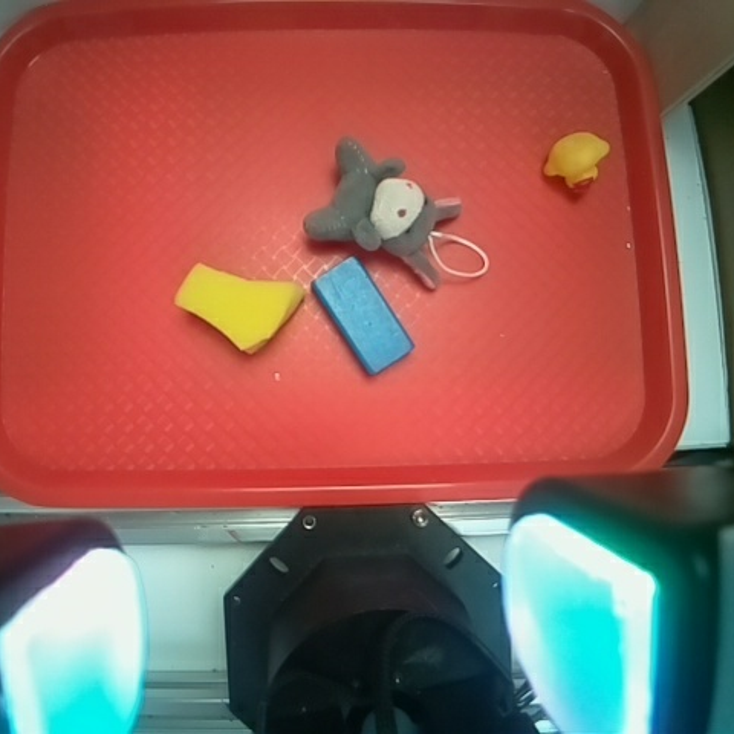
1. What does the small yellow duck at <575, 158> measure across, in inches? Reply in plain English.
The breadth of the small yellow duck at <575, 158> is about 1.1 inches.
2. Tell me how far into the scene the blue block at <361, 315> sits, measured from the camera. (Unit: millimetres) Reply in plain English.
From where the picture was taken, the blue block at <361, 315> is about 271 millimetres away.
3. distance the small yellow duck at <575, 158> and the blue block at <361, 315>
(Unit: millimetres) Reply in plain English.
A straight line from the small yellow duck at <575, 158> to the blue block at <361, 315> would be 149 millimetres long.
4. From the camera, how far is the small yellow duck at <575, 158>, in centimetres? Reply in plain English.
In this image, the depth of the small yellow duck at <575, 158> is roughly 27.2 centimetres.
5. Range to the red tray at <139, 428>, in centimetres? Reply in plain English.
The range from the camera to the red tray at <139, 428> is 28.1 centimetres.
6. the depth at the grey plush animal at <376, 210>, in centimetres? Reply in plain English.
From the lens, the grey plush animal at <376, 210> is about 25.8 centimetres away.
